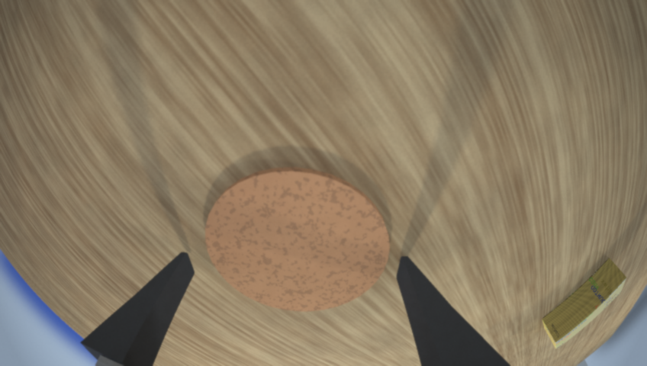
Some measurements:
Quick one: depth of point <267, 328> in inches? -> 6.0 in
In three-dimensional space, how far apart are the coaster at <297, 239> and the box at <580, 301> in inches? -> 11.5 in
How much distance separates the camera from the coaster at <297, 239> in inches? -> 4.4 in
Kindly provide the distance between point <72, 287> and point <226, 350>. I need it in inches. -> 7.1 in
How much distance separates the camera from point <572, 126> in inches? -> 3.4 in
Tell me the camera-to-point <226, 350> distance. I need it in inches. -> 6.9 in
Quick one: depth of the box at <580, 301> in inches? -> 5.8 in
